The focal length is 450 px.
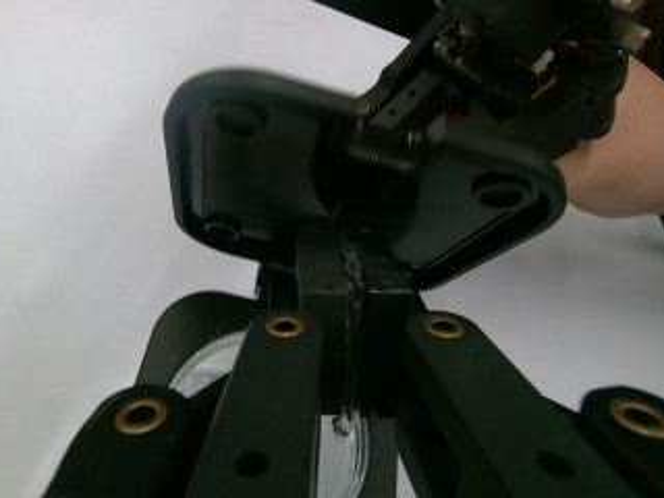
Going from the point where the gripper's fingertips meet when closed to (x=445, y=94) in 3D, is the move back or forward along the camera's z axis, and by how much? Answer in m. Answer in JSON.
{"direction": "forward", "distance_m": 0.059}

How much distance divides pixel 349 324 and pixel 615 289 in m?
0.28

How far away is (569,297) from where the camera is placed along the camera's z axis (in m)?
0.29

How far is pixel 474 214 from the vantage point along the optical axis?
93mm

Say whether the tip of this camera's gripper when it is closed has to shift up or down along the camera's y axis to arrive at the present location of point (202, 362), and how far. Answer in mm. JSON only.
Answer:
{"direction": "down", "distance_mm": 25}

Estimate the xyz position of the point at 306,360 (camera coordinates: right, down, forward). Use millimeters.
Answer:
(-4, 16, 66)

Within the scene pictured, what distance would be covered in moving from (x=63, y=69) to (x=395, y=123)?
0.22m

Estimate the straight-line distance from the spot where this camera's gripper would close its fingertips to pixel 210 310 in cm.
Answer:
3.6

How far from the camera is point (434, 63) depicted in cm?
16.9

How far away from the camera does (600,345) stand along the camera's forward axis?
0.898 ft

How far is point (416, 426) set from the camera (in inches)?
3.06

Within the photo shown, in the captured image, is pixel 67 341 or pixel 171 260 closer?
pixel 67 341

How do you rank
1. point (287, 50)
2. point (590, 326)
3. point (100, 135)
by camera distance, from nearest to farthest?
point (100, 135)
point (590, 326)
point (287, 50)

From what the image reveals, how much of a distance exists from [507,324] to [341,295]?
208 mm

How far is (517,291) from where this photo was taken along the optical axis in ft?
0.91

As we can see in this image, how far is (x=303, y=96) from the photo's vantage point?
75mm

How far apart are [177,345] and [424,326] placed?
0.06 metres

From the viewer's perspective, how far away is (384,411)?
88 millimetres

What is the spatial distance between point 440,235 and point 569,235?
251 mm

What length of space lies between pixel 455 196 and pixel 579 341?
0.739 ft

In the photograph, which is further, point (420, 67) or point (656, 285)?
point (656, 285)

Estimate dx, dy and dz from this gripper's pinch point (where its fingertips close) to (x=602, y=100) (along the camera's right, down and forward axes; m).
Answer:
(0.084, -0.048, 0.035)

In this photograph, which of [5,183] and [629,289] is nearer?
[5,183]

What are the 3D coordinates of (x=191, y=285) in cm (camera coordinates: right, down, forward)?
(-7.0, 1.8, 21.8)

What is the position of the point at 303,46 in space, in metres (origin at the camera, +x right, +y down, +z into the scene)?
(-0.022, -0.153, 0.339)

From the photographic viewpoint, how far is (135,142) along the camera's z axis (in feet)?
0.83

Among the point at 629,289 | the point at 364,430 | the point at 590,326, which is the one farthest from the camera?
the point at 629,289
